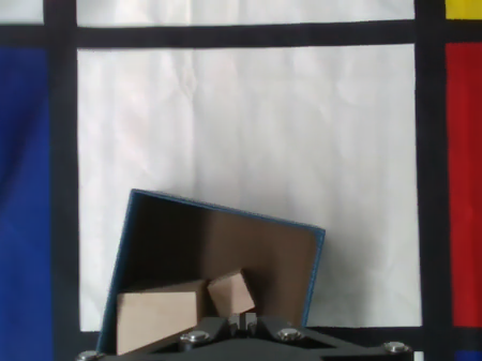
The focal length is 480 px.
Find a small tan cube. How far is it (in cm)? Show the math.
Pixel: (228, 289)
Opposite edges: (214, 302), (247, 288)
Apparent size = √((247 - 214)² + (302 - 288)²) = 36 px
Real size ≈ 3.0 cm
Distance from the camera = focal length · real size / apparent size = 480 · 3.0 / 36 = 40.0 cm
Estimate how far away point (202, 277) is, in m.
0.422
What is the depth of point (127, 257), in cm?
38.1
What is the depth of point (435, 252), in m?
0.417
